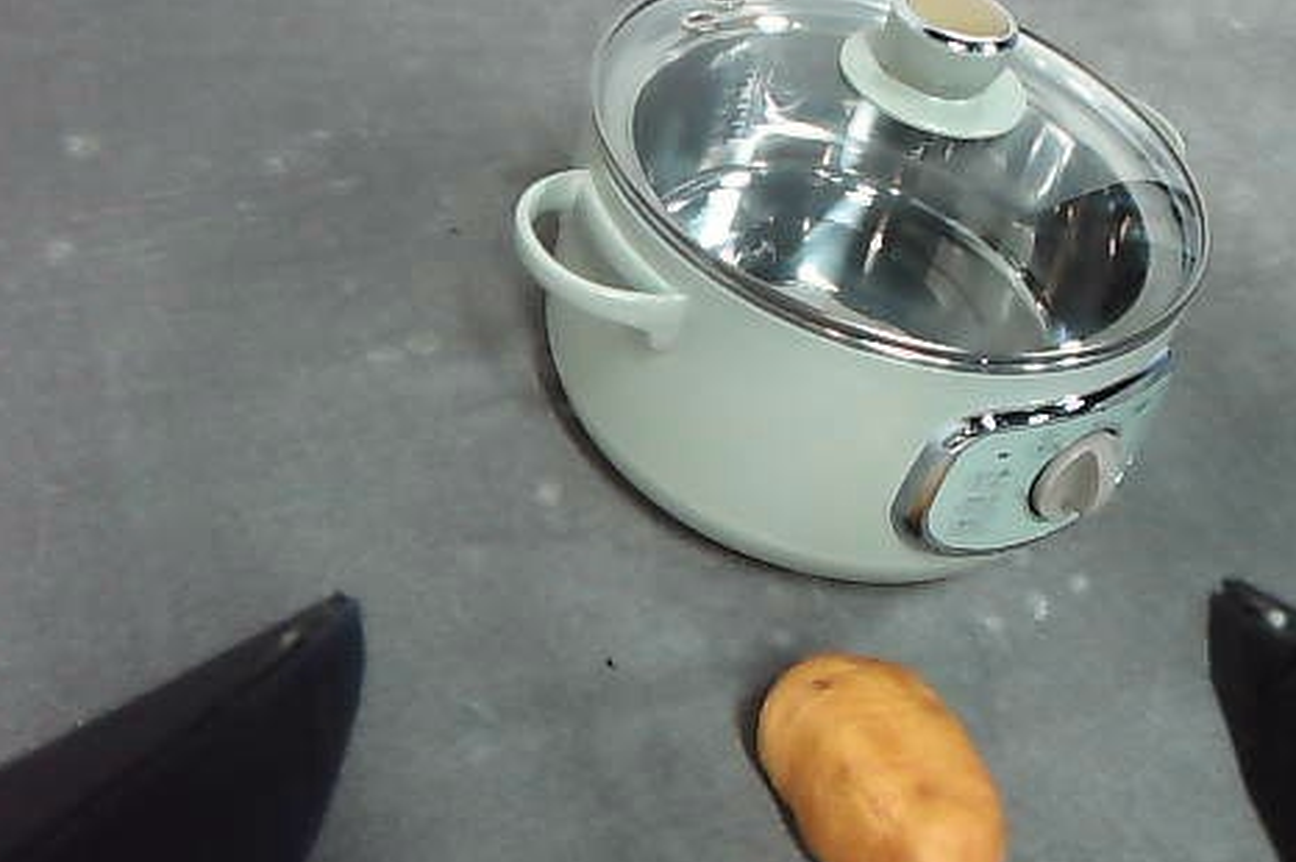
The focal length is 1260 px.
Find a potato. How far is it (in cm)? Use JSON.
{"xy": [883, 777], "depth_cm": 37.7}
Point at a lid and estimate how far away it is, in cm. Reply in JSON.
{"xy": [869, 151], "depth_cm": 44.9}
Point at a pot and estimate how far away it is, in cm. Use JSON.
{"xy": [869, 276], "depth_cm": 56.0}
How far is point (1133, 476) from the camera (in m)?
0.579
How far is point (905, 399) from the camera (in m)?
0.396
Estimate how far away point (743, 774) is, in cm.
42.7
